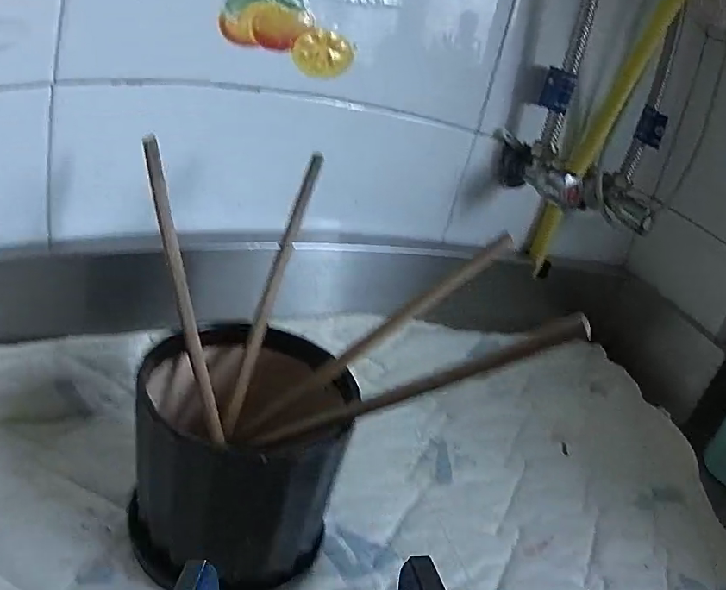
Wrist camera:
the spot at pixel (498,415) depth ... 0.461 m.
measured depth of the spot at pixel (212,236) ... 0.374 m.
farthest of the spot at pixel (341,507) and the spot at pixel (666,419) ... The spot at pixel (666,419).
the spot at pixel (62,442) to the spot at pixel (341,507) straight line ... 0.192 m.
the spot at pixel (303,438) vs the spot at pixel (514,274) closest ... The spot at pixel (303,438).
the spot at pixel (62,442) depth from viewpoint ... 0.300 m.
